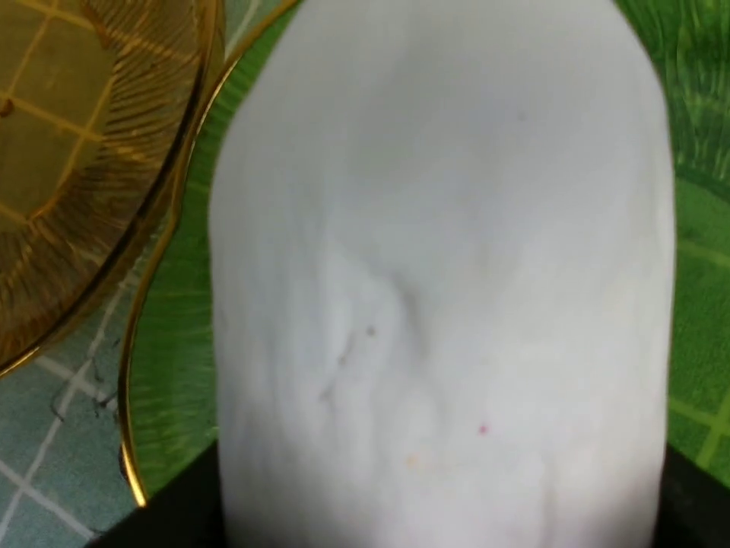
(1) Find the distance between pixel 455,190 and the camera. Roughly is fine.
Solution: It's roughly 7 cm from the lens.
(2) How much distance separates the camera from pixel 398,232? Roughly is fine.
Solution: 7 cm or so.
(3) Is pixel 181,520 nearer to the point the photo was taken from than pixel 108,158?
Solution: yes
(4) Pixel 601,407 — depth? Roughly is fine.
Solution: 8 cm from the camera.
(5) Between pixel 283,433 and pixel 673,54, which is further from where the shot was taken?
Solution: pixel 673,54
